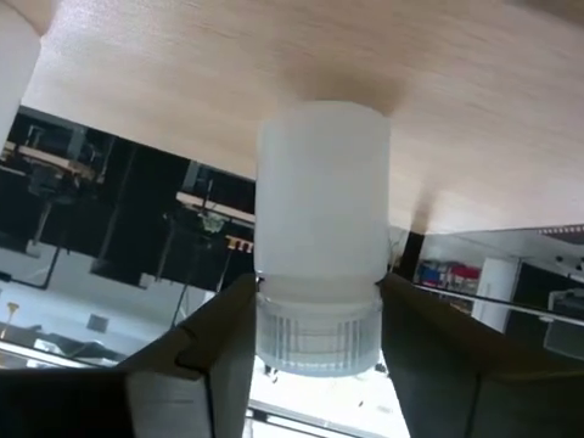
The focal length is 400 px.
In the camera picture, the vertical way to aim at the pale translucent medicine bottle at (320, 231) is up.
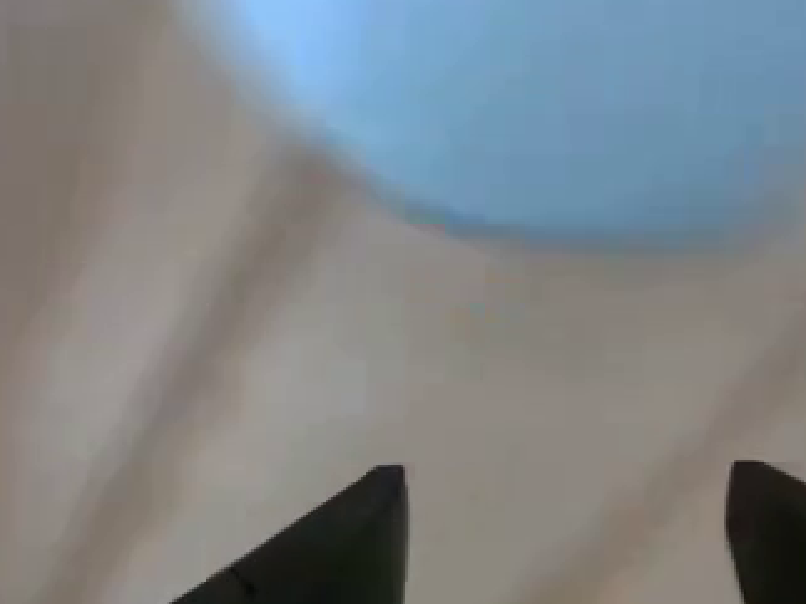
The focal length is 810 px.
In the camera picture, the vertical way to aim at the rounded pale bluish bottle at (598, 55) is up.
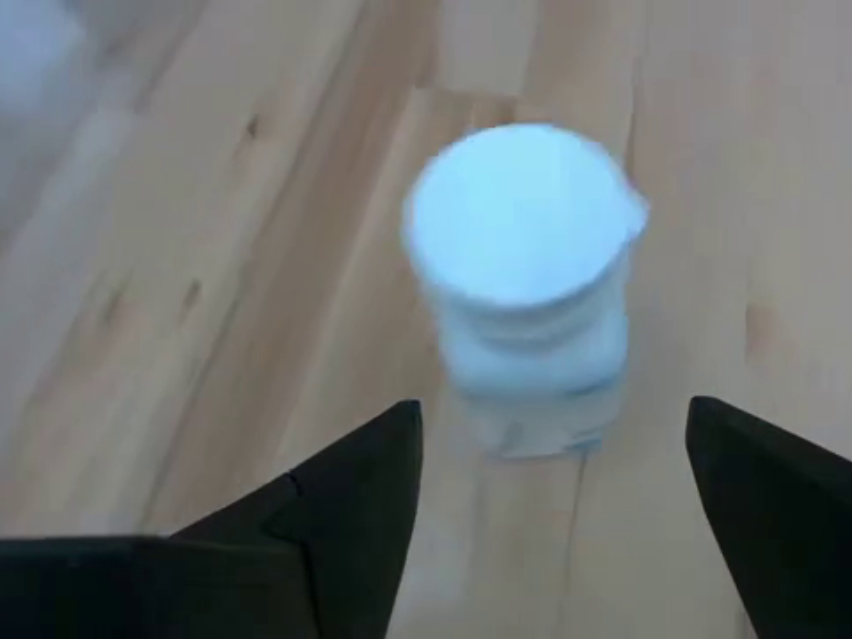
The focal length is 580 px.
In the camera picture, the vertical way to aim at the white bottle at (522, 283) is up.
